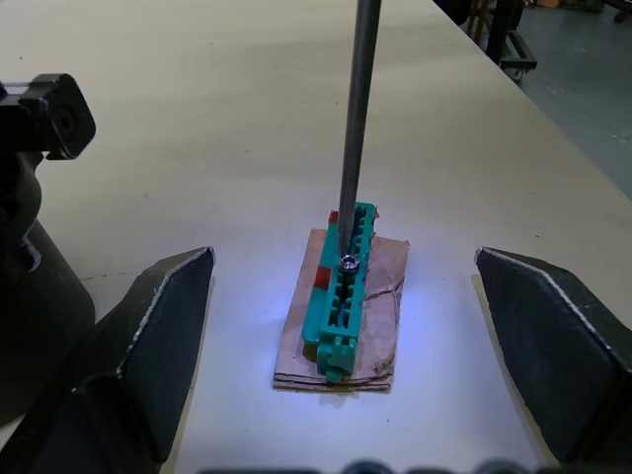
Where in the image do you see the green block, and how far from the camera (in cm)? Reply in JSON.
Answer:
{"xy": [346, 290], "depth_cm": 9.3}

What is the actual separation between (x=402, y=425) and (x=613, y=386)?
3.8 centimetres

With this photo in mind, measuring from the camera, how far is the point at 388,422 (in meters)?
0.08

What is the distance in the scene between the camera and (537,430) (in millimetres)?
79

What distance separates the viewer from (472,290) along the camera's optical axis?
0.336 ft

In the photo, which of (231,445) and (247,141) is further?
(247,141)

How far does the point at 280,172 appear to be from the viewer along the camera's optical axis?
0.466 feet

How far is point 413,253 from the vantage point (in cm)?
11.3

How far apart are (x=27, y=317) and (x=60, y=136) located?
3.9 cm

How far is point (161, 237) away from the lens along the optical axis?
0.12 metres

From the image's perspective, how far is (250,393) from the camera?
0.280ft

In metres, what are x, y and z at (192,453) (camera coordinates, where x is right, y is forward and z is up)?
(-0.025, 0.076, -0.044)

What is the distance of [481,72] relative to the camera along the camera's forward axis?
20.3 cm

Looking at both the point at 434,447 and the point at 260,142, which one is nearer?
the point at 434,447

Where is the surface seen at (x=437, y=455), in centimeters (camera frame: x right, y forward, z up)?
(2.4, 7.5, -4.3)

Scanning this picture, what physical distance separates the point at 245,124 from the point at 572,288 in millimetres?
137

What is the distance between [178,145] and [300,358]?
10.8cm

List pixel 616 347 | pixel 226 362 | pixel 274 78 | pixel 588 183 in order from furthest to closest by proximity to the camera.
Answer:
pixel 274 78 → pixel 588 183 → pixel 226 362 → pixel 616 347
